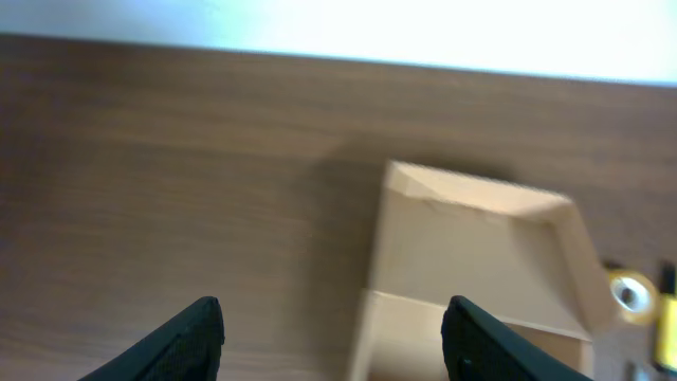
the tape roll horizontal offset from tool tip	Right 332 mm.
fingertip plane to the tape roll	227 mm.
